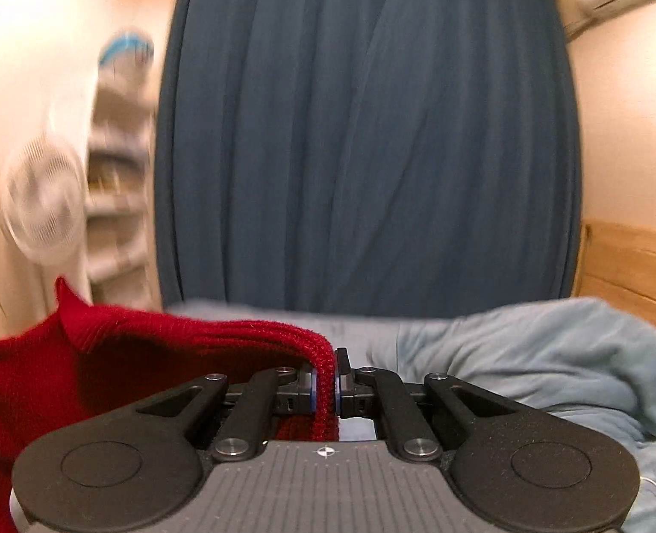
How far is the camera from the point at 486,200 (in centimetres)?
129.3

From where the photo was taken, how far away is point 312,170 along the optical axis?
4.266 feet

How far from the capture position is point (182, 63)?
1.139 m

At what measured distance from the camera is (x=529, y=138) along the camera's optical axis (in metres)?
1.218

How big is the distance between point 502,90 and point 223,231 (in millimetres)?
1465

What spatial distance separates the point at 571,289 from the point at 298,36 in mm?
1822

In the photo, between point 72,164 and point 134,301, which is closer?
point 72,164

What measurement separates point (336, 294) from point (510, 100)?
1.257 meters

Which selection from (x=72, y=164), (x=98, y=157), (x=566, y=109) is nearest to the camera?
(x=72, y=164)

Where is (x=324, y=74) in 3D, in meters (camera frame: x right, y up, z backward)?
(-0.015, 0.830, -1.201)

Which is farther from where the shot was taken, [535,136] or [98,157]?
[535,136]

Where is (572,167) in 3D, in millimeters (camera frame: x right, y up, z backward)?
(1243, 521, -1217)

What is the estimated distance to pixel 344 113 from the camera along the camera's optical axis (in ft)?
4.103

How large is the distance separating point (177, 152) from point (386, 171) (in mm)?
919

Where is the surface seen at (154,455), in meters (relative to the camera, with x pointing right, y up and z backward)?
(-0.034, -0.037, -0.048)

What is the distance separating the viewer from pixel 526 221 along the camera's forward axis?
1.303 metres

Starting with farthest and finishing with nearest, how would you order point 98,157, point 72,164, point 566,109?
point 566,109
point 98,157
point 72,164

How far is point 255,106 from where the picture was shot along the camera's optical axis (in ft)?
3.999

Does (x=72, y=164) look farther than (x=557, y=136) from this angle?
No

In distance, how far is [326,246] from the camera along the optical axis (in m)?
1.377

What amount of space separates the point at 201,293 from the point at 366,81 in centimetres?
119.6

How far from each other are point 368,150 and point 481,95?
631 mm

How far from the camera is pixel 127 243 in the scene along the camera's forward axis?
124.5 cm
